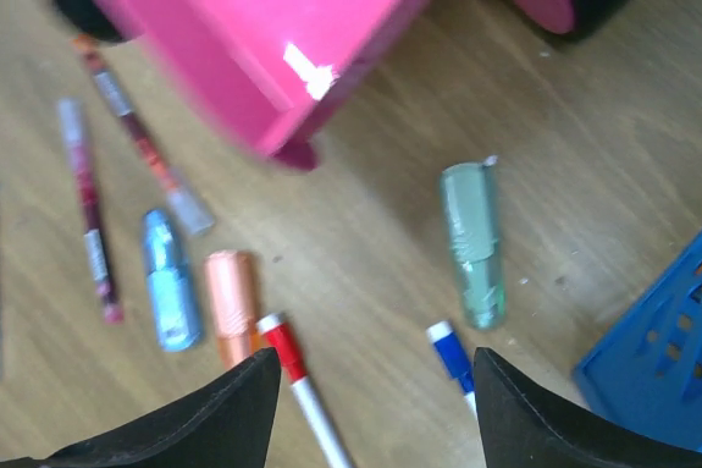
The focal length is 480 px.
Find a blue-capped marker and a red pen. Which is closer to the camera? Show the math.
Blue-capped marker: pixel (443, 339), depth ≈ 25.4 cm
Red pen: pixel (71, 125), depth ≈ 29.6 cm
Comparison: 25.4 < 29.6
Closer: blue-capped marker
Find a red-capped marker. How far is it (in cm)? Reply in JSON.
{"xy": [272, 326], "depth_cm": 27.6}
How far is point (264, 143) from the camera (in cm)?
12.7
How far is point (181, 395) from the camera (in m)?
0.31
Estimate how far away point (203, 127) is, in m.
0.28
